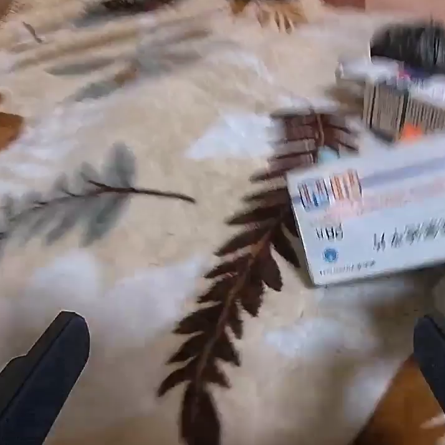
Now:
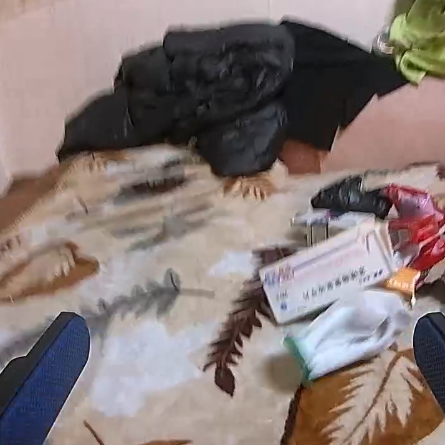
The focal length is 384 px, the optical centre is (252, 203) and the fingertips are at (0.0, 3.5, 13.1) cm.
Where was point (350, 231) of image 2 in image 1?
out of view
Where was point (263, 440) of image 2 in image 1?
out of view
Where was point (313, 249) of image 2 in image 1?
[401, 148]
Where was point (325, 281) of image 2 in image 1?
[422, 219]
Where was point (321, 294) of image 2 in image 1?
[411, 244]
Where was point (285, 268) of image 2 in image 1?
[344, 179]
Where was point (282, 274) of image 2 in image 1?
[335, 189]
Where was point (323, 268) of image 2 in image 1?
[422, 194]
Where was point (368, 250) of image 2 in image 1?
out of view
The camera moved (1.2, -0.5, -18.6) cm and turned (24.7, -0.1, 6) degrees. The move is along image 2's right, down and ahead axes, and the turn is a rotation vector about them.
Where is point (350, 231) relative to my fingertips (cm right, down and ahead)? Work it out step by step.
Same point in image 1: out of view, so can't triangulate
Estimated depth ≈ 31.5 cm
Right of the camera ≈ 8.2 cm
Down from the camera ≈ 2.3 cm
From the fingertips = (right, down, depth) - fingertips = (8.2, 2.3, 31.5) - (0.0, 3.5, 13.1) = (8.2, -1.2, 18.4) cm
Between the fingers? no
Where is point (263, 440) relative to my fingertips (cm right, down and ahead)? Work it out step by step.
Same point in image 1: out of view, so can't triangulate
Estimated depth ≈ 20.8 cm
Right of the camera ≈ 0.7 cm
Down from the camera ≈ 14.9 cm
From the fingertips = (right, down, depth) - fingertips = (0.7, 14.9, 20.8) - (0.0, 3.5, 13.1) = (0.7, 11.4, 7.7) cm
Between the fingers? no
